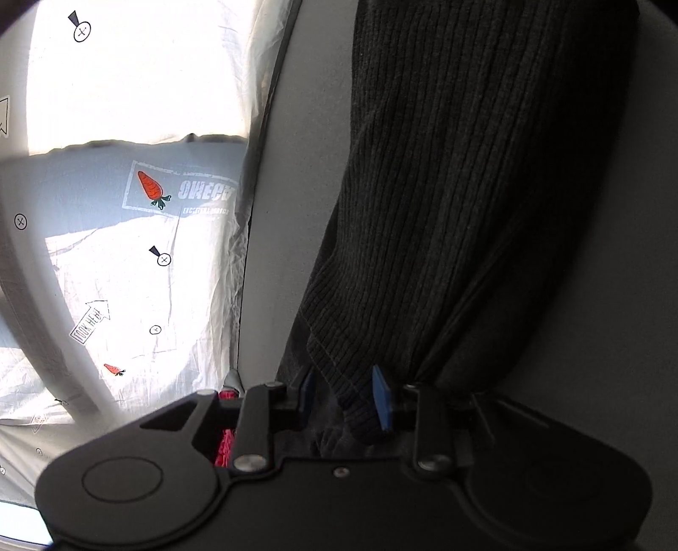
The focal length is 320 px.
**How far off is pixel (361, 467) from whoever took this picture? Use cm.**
5.6 cm

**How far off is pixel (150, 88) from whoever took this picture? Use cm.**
28.8 cm

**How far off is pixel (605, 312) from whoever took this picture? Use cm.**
7.7 cm

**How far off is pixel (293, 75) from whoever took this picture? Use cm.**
29.5 cm

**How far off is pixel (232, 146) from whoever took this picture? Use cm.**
41.0 cm

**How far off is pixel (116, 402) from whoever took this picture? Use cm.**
66.8 cm

